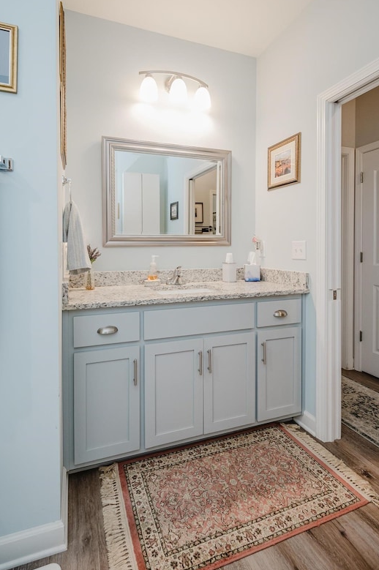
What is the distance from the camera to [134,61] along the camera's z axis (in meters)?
2.01

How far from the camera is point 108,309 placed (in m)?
1.55

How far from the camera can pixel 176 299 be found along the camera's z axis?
5.46 ft

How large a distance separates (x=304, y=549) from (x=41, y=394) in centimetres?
117

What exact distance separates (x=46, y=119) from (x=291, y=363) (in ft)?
6.24

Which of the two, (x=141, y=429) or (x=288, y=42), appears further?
(x=288, y=42)

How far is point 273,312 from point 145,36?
2.09 meters

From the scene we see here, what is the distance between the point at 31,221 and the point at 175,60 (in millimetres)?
1812

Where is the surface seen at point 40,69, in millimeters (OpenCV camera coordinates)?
(-548, -792, 1045)

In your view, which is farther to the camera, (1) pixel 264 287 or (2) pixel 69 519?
(1) pixel 264 287

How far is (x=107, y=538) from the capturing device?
4.28ft

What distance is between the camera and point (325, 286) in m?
1.89

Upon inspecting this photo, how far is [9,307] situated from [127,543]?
3.37 feet

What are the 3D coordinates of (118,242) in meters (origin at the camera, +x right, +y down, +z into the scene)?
(-0.49, -0.30, 2.08)

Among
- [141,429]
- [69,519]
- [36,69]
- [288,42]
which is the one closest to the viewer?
[36,69]

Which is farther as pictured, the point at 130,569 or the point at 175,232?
the point at 175,232

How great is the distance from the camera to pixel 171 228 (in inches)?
88.0

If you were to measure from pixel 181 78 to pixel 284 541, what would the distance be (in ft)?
8.75

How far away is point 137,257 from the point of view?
2.16 meters

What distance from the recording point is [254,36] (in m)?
2.12

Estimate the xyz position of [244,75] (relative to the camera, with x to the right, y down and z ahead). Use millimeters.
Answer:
(437, -1678, 2355)

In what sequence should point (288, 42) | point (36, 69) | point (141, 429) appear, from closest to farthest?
1. point (36, 69)
2. point (141, 429)
3. point (288, 42)

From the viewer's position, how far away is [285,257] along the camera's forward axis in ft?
7.21
